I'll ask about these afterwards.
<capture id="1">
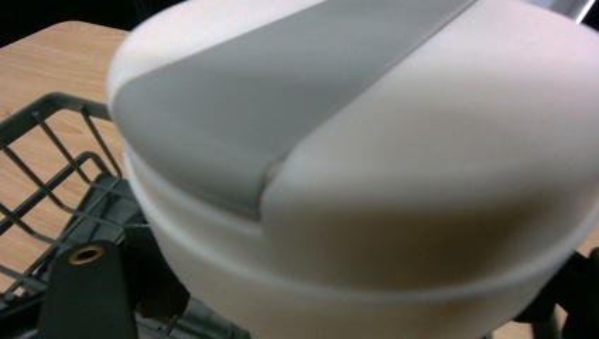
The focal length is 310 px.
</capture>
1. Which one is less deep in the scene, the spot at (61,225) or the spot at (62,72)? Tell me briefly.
The spot at (61,225), I think.
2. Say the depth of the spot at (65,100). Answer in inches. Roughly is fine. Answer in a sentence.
I'd say 6 inches.
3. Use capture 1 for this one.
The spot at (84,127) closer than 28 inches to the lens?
yes
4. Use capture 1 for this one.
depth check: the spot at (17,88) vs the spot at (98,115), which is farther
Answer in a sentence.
The spot at (17,88) is deeper.
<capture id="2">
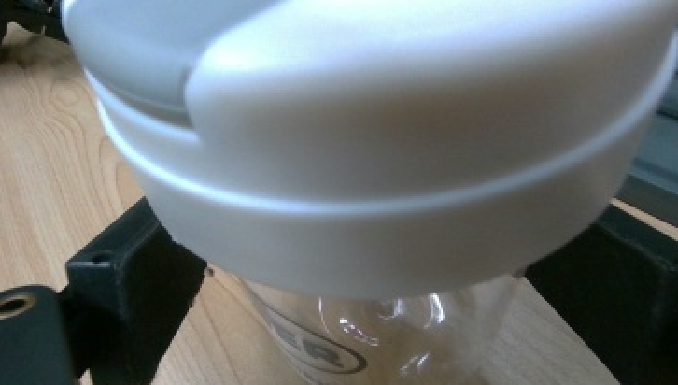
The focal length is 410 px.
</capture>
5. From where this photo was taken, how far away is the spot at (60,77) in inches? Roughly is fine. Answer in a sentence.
I'd estimate 11 inches.
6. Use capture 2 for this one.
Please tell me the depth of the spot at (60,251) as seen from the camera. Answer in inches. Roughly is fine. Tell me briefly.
Roughly 7 inches.
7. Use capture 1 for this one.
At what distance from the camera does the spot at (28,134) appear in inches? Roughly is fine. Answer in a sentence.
It's roughly 11 inches from the lens.
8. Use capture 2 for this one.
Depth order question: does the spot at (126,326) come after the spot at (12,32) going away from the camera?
no
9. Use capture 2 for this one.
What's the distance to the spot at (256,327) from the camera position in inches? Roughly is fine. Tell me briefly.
Roughly 5 inches from the viewpoint.
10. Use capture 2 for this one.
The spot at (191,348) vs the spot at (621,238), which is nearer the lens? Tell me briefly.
Looks like the spot at (621,238).
